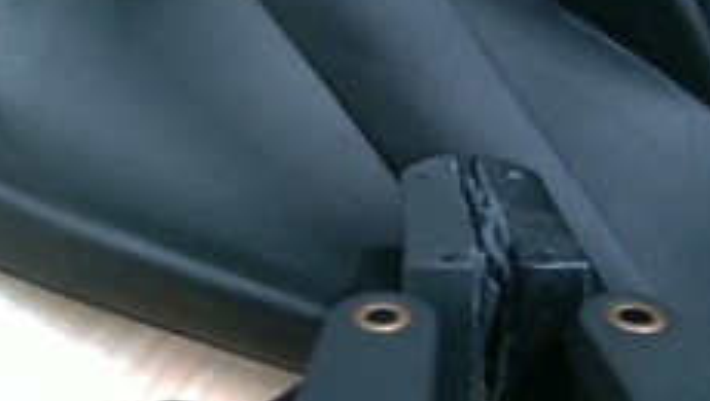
please estimate depth for point <492, 356>
Answer in a sentence.
As far as I can tell, point <492, 356> is 8.1 centimeters from the camera.
how far is it point <87, 257> to point <128, 177>
Answer in a sentence.
Point <87, 257> and point <128, 177> are 1.6 centimeters apart.
From the camera, how far is point <199, 94>? Answer in a sentence.
As far as I can tell, point <199, 94> is 12.9 centimeters from the camera.
What depth would a depth sensor at the camera report for point <547, 340>? Answer in a sentence.
Seen from the camera, point <547, 340> lies at a depth of 7.9 centimeters.
